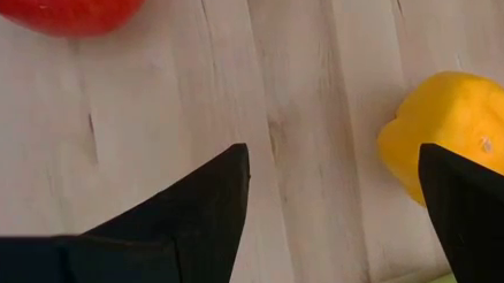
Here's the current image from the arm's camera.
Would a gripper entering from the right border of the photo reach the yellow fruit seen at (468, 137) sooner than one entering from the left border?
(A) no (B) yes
B
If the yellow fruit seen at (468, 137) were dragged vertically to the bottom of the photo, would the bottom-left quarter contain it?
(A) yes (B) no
B
